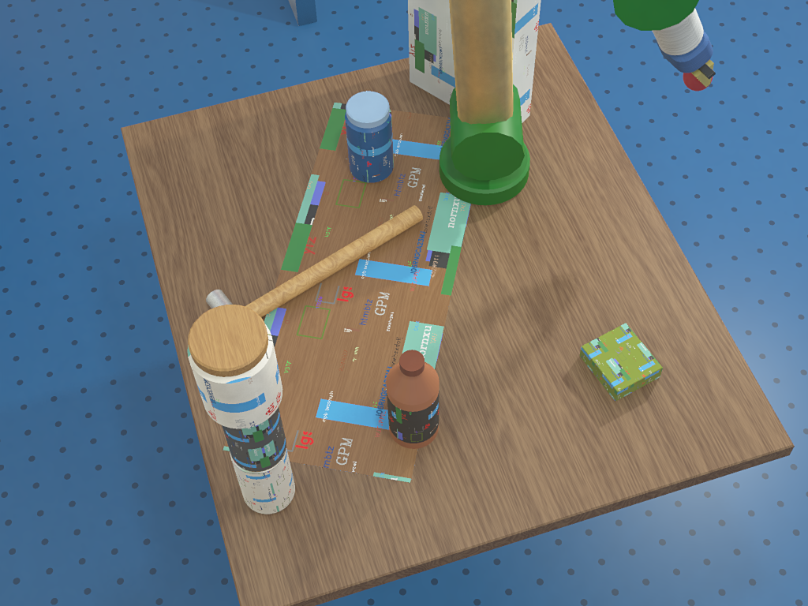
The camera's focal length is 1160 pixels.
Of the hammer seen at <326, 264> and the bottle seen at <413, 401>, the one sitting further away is the hammer.
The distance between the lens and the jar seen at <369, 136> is 1.66 meters.
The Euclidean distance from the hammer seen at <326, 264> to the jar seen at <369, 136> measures 0.19 meters.
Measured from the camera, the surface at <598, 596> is 2.04 meters away.
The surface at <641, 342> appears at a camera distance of 1.55 meters.
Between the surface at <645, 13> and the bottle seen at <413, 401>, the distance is 0.54 meters.
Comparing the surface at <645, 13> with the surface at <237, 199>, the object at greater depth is the surface at <237, 199>.
